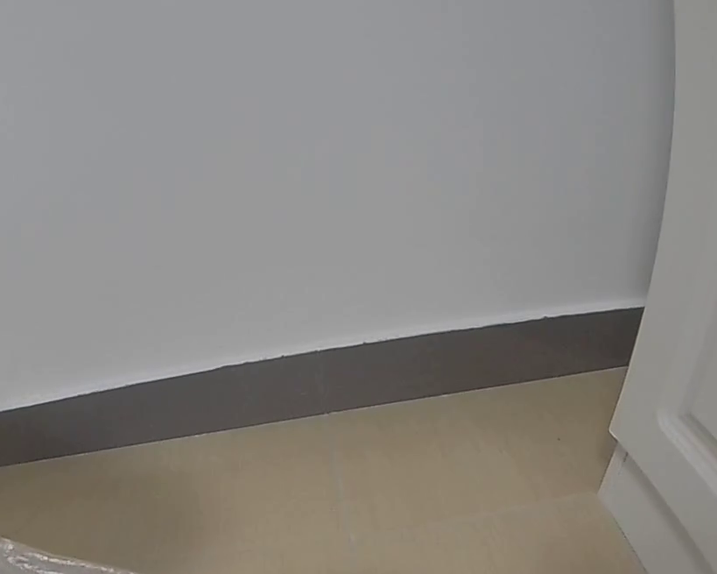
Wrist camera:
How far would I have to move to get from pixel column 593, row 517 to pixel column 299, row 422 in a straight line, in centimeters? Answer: 35.5 cm
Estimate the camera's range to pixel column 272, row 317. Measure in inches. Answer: 20.3 in
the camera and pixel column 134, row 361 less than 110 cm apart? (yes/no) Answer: yes
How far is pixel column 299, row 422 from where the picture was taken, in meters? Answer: 0.555 m
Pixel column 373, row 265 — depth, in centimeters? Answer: 52.0 cm
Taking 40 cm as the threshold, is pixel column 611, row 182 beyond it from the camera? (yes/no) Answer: yes
